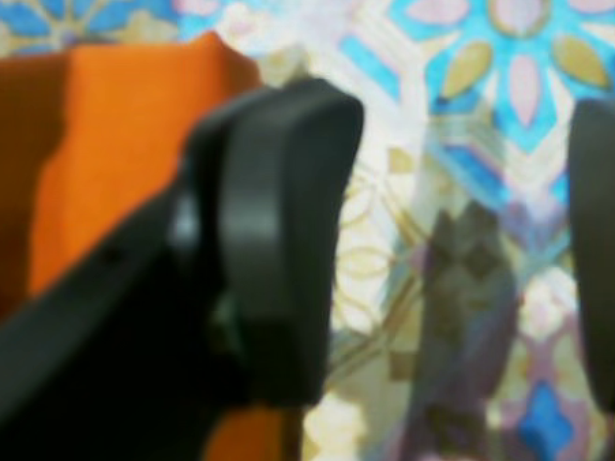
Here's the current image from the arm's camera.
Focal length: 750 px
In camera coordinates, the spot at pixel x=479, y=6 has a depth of 18.8 centimetres.
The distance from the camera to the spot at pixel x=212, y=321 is 9.1 centimetres.
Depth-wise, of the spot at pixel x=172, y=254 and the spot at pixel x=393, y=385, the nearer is the spot at pixel x=172, y=254.
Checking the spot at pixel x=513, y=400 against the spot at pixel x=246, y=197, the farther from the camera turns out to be the spot at pixel x=513, y=400.
